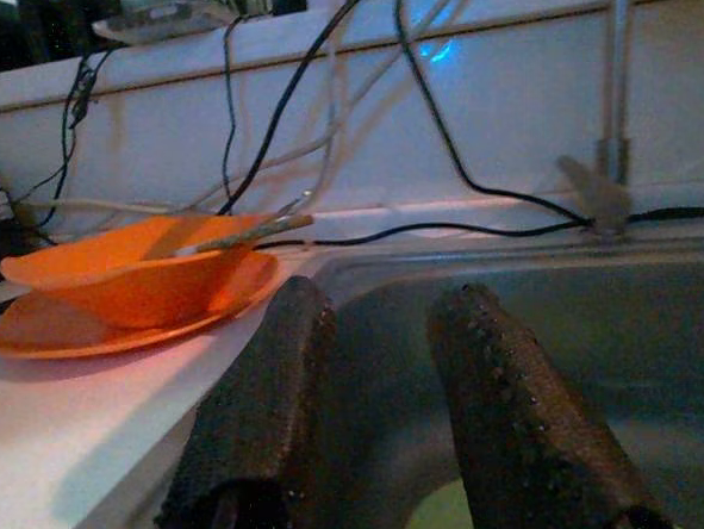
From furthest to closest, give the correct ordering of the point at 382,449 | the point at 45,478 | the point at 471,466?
the point at 382,449
the point at 45,478
the point at 471,466

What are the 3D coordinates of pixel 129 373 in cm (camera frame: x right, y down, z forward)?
(-13.9, 6.8, 29.7)

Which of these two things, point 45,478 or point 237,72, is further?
point 237,72

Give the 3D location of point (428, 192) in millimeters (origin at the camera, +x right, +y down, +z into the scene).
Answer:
(79, -75, 496)

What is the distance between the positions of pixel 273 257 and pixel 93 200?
0.968ft

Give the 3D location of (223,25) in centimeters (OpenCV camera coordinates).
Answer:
(-12.7, -23.6, 47.2)

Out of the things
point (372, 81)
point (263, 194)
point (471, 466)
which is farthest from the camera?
point (263, 194)

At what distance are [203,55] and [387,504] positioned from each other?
452 mm

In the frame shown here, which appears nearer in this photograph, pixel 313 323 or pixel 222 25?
pixel 313 323

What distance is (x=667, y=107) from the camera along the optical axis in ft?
1.392

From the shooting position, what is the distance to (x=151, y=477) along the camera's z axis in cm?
19.7

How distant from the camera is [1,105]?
57.3 centimetres

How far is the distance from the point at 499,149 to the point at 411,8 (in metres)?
0.149

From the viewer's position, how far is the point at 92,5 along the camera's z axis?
22.52 inches

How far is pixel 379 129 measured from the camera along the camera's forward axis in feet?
1.551

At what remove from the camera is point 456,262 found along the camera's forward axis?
1.402 feet

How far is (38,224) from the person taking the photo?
60.3 cm

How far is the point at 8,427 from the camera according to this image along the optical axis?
25.3 cm

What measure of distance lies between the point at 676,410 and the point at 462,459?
42.5 cm

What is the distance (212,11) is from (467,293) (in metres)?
0.462

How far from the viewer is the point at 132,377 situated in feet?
0.956

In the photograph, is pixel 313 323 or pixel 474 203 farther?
pixel 474 203

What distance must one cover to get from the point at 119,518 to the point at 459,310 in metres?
0.160
